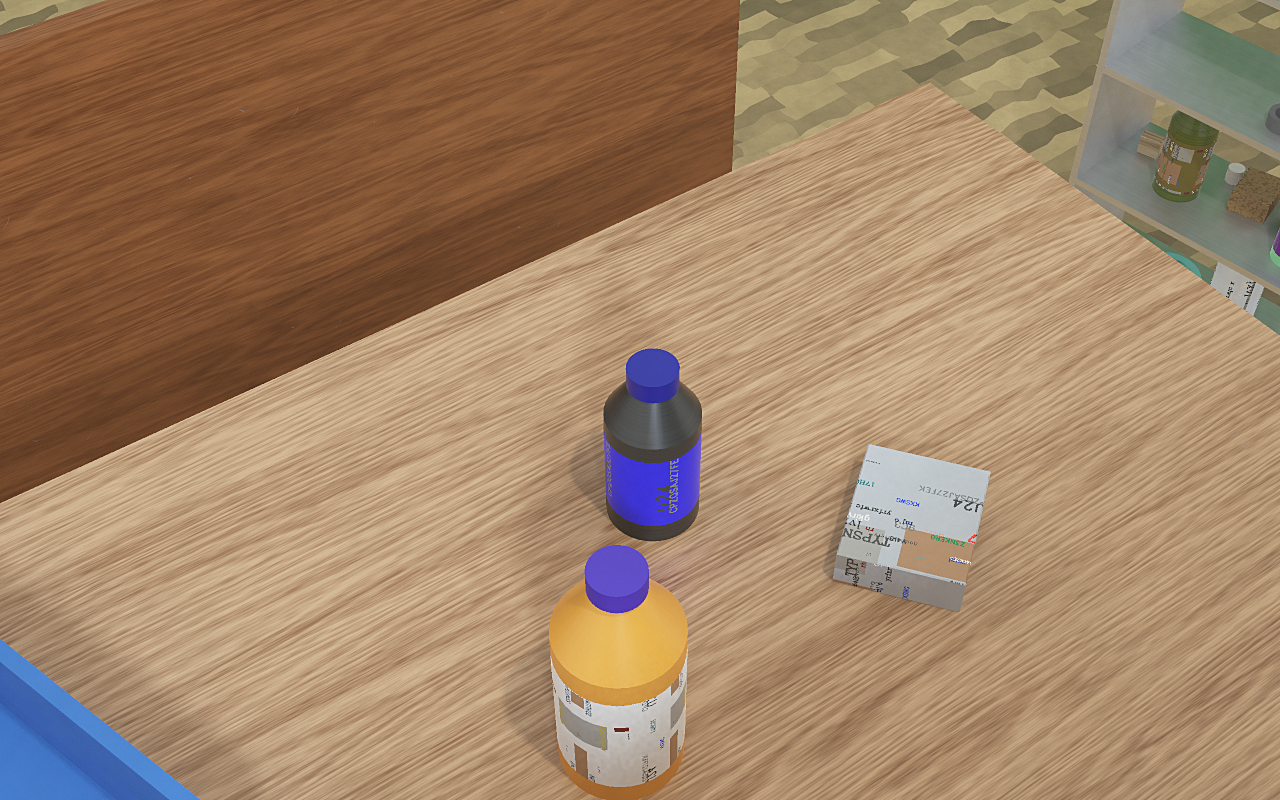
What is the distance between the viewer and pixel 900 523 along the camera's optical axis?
0.91 metres

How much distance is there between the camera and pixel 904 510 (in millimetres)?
919

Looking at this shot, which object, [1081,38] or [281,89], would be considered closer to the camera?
[281,89]

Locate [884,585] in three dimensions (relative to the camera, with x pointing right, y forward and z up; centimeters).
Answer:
(14.1, 90.5, -10.7)

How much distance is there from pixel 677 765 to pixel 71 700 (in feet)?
1.01

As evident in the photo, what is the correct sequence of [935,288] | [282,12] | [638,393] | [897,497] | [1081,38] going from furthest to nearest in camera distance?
[1081,38] > [282,12] > [935,288] > [897,497] > [638,393]

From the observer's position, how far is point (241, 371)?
1.37m

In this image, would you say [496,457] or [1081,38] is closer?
[496,457]

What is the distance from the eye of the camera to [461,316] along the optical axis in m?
1.07

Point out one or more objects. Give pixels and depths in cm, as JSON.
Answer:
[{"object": "bottle", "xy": [652, 449], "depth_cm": 87.8}]

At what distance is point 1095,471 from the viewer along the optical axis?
3.197ft

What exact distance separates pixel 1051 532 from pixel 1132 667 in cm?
10.0

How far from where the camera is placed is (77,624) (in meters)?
0.90

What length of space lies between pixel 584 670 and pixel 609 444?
184mm

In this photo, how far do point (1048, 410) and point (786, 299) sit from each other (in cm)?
19.2

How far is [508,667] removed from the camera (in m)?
0.88

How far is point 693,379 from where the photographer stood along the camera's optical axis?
1.03 meters

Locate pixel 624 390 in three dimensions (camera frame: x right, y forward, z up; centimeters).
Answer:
(-0.9, 88.2, 0.5)
